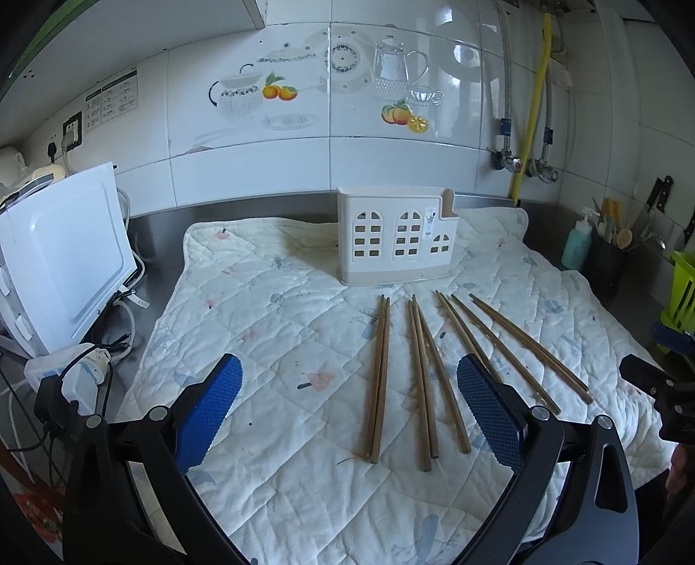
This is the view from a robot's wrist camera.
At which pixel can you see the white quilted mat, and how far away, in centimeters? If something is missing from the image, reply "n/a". (282, 330), 32.5 centimetres
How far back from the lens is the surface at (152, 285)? about 43.1 centimetres
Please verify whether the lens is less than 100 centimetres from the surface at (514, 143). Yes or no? yes
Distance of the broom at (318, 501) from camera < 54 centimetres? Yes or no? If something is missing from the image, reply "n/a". n/a
